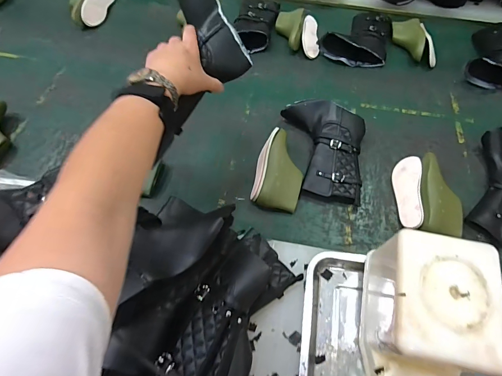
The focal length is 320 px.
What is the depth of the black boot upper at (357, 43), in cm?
96.2
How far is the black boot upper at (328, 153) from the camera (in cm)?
72.6
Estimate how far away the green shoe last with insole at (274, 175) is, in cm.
69.6
